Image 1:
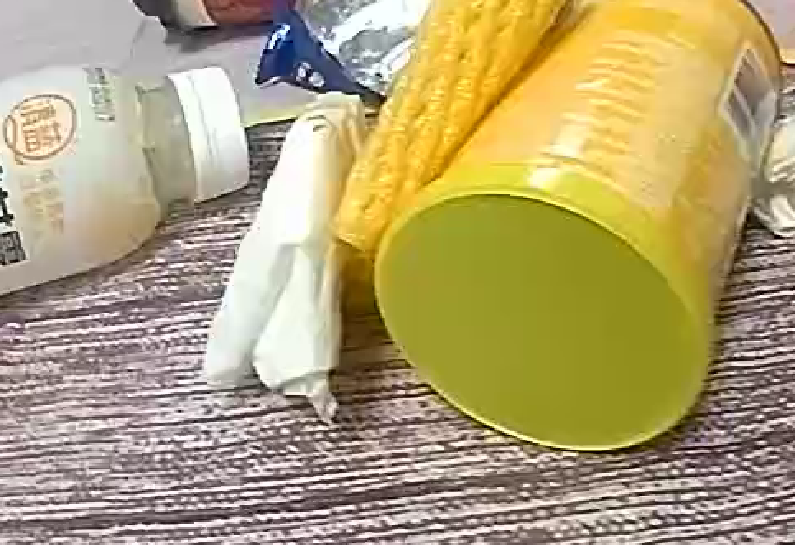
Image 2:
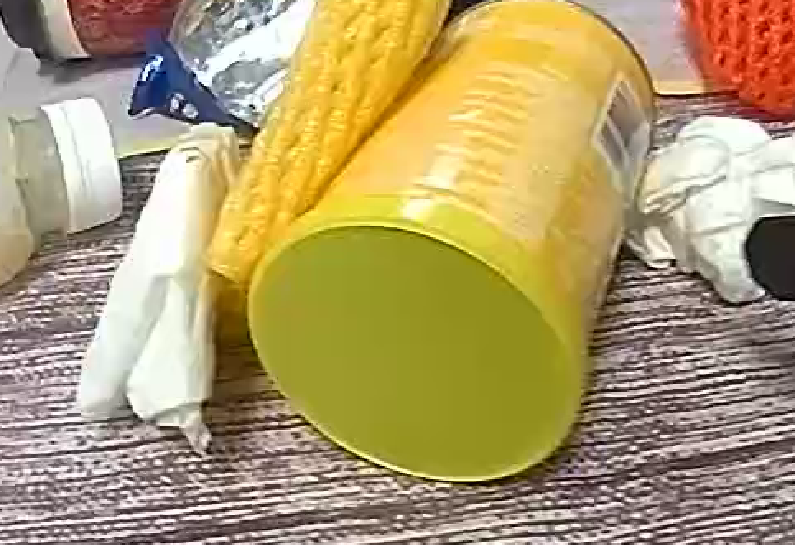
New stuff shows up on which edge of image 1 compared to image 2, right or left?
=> Left.
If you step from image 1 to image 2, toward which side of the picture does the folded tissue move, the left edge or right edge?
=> Left edge.
